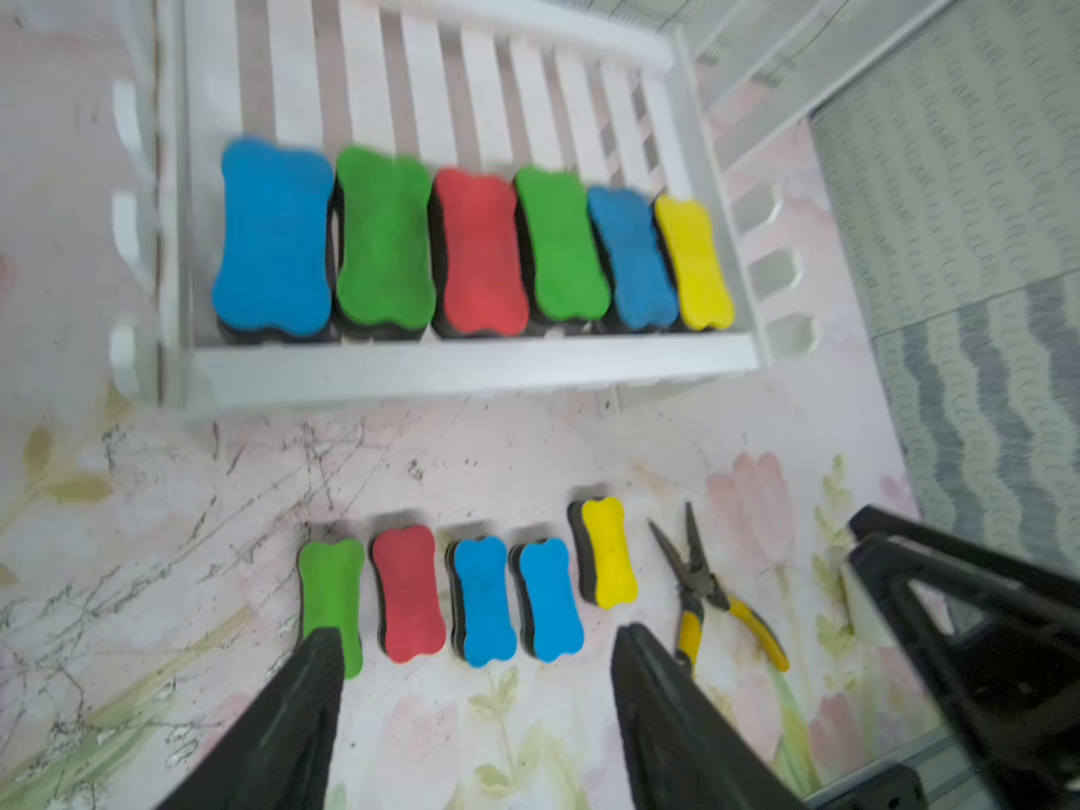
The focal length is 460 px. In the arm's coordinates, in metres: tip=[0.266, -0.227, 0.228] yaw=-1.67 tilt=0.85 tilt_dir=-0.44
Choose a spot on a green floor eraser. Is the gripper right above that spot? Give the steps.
Green floor eraser: at (332, 595)
Spot straight below the gripper: (358, 590)
Offset right in the picture ≈ -0.015 m
Offset up in the picture ≈ -0.001 m
Picture right, in the arm's axes = (cos(yaw), sin(yaw)) = (cos(-1.67), sin(-1.67)) = (-0.099, -0.995)
Picture up, in the arm's axes = (-sin(yaw), cos(yaw)) = (0.995, -0.099)
Move = offset right · picture right + offset up · picture up = -0.015 · (-0.099, -0.995) + (-0.001) · (0.995, -0.099) = (0.000, 0.015) m
New position = tip + move = (0.266, -0.227) + (0.000, 0.015) = (0.266, -0.212) m
Distance to move = √(0.000² + 0.015²) = 0.015 m
Lined up (within 0.02 m)? 0.015 < 0.02, so yes
